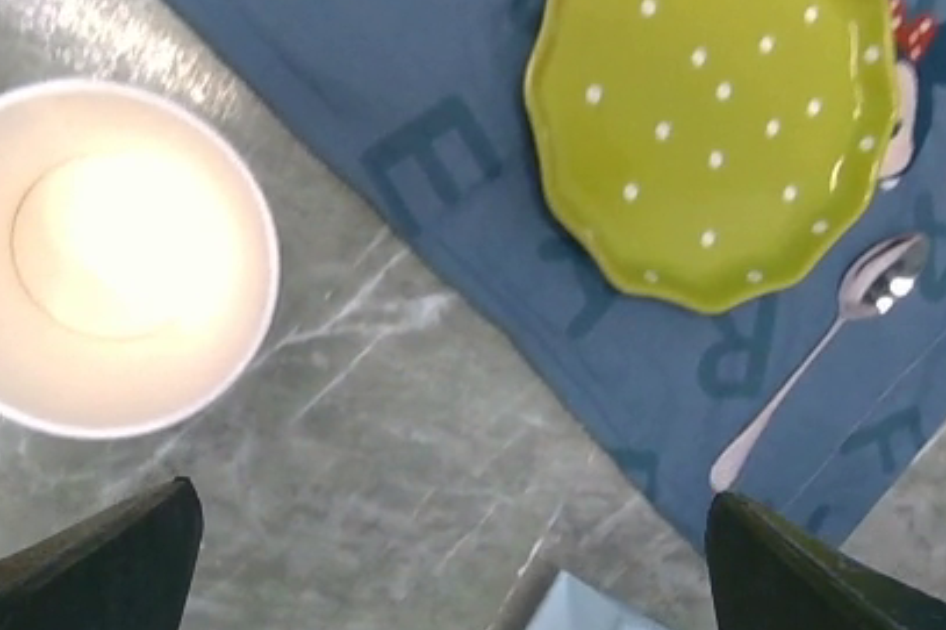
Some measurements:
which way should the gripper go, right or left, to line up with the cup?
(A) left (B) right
A
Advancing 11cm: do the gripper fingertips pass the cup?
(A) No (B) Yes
A
